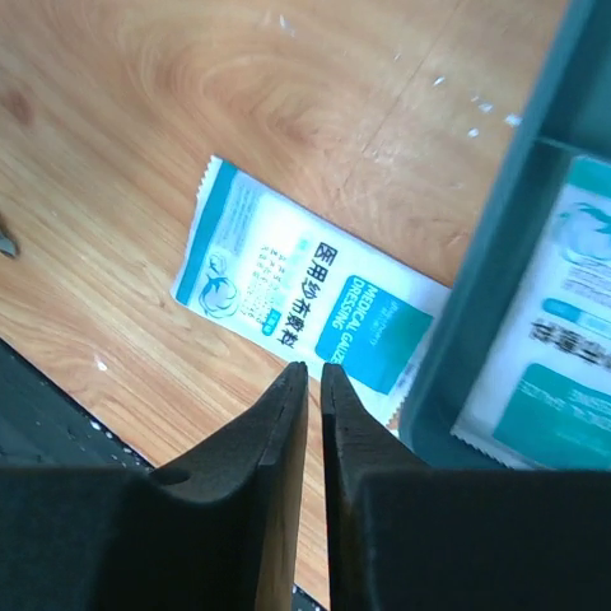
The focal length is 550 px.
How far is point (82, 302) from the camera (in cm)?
24.5
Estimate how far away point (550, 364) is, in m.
0.169
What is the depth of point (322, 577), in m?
0.241
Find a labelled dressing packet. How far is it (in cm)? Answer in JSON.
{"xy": [283, 279], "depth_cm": 19.9}
